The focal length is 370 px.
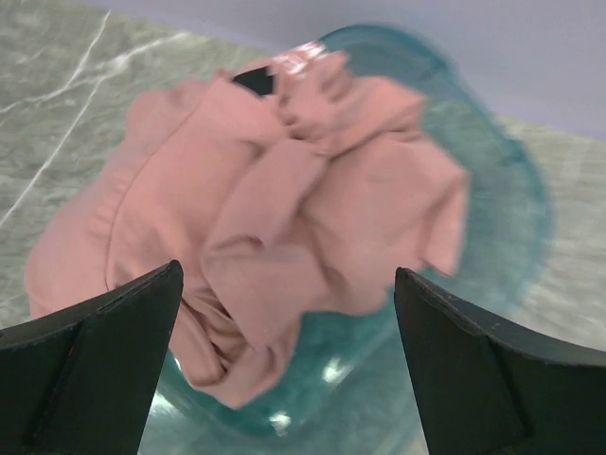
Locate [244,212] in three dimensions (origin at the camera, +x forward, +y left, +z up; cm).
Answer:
(21.5, 3.3, 1.0)

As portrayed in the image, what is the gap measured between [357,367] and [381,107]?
0.23 metres

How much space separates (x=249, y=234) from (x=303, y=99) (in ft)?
0.35

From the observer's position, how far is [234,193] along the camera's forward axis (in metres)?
0.23

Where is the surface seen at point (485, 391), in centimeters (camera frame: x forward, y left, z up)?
(7.6, -3.8, -3.3)

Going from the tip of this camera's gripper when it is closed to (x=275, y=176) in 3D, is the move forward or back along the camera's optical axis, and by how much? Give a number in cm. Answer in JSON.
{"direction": "forward", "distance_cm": 7.8}

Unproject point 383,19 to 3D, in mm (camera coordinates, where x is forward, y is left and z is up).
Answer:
(301, -67, 172)

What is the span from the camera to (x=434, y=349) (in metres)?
0.10

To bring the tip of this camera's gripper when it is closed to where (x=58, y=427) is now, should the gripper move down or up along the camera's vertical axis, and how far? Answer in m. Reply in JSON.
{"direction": "down", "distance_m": 0.023}

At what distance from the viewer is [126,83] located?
1.057 ft

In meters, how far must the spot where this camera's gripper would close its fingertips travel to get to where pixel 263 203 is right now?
0.08

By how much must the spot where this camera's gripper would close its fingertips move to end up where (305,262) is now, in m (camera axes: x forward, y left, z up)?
(0.154, -0.009, -0.009)

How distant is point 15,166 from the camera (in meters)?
0.30

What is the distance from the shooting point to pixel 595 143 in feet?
1.39

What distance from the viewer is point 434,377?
0.10 meters

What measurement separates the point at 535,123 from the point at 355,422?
0.37 metres

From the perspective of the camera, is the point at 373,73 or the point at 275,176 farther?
the point at 373,73

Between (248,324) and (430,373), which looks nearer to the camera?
(430,373)

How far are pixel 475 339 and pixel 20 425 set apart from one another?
91 mm

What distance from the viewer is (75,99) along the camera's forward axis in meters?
0.31

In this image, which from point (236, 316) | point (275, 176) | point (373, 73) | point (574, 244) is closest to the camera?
point (275, 176)

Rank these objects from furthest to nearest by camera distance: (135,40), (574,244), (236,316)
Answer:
1. (574,244)
2. (135,40)
3. (236,316)

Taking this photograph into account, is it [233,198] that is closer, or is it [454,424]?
[454,424]

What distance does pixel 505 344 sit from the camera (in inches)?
2.91

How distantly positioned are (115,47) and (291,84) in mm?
183

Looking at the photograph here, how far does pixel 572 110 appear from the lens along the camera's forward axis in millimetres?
379

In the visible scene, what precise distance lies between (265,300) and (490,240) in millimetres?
250
